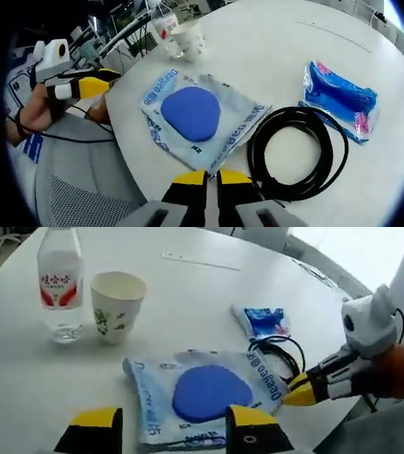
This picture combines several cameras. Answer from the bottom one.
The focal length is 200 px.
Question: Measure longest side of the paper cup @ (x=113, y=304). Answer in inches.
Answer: Approximately 3.9 in

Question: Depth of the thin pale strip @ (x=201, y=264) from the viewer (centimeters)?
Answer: Approximately 61.2 cm

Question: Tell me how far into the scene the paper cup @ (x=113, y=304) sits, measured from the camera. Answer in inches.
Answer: Approximately 8.8 in

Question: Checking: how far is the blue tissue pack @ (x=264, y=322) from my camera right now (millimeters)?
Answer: Approximately 393 mm

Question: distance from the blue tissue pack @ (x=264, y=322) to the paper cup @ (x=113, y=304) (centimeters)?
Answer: Approximately 31.0 cm

